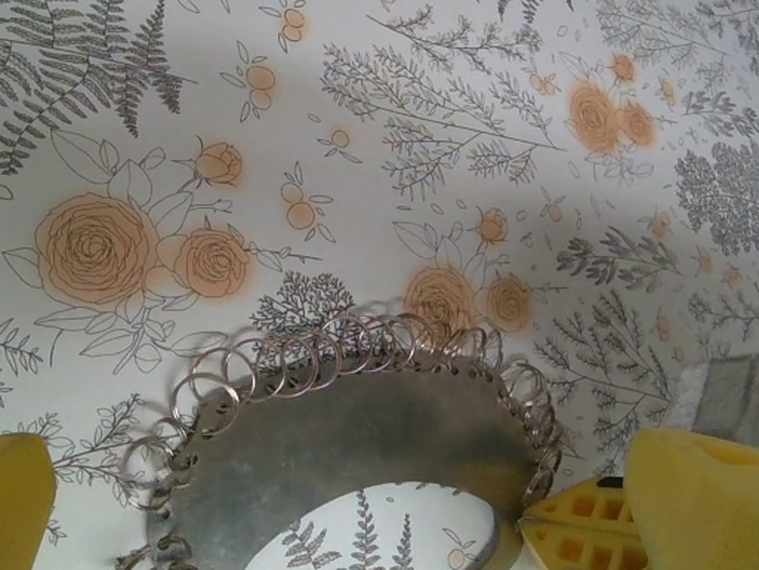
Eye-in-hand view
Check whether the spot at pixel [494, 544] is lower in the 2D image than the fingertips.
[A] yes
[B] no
[A]
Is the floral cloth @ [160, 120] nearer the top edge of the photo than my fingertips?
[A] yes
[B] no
[A]
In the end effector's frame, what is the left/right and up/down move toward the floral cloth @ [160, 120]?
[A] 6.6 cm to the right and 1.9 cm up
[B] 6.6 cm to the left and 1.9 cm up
[B]
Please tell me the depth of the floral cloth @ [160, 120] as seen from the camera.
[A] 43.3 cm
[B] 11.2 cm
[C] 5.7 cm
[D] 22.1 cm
[D]
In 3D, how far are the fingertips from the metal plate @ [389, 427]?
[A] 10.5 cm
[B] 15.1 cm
[B]
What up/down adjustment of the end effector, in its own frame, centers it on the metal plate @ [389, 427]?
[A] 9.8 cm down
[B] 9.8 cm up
[A]
